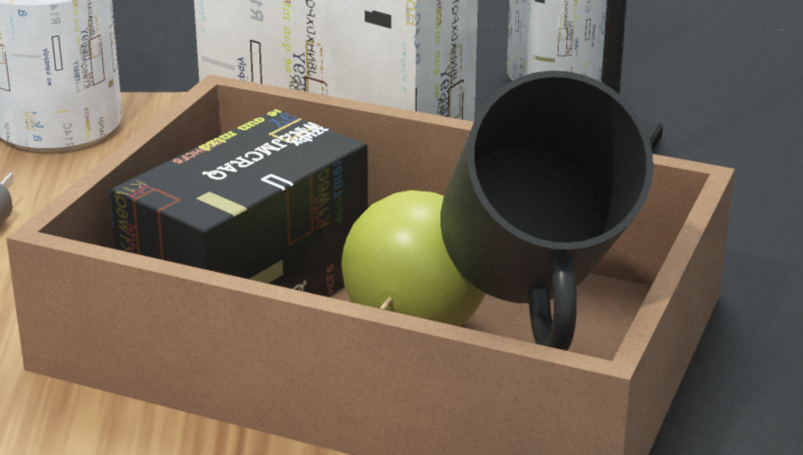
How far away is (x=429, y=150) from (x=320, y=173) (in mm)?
87

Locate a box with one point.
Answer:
(252, 205)

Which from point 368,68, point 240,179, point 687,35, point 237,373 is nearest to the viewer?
point 237,373

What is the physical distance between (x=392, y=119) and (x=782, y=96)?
0.327 meters

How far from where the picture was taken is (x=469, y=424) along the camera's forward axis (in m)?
0.701

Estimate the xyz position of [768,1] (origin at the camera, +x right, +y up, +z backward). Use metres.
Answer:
(0.276, 0.170, -1.217)

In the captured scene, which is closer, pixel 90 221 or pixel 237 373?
pixel 237 373

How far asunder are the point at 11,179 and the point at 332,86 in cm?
19.9

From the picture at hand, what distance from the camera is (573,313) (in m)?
0.685

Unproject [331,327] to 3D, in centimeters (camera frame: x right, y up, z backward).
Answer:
(-3.0, -4.4, -70.6)

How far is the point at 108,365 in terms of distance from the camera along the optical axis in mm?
769

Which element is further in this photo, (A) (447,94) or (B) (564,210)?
(A) (447,94)

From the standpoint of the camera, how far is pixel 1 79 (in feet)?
3.197

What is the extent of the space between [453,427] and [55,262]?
0.202 m

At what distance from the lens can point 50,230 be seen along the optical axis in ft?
2.533

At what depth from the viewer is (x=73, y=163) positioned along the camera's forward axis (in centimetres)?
98.4

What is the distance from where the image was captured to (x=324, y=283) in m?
0.839

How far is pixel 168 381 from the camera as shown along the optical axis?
75.9 cm
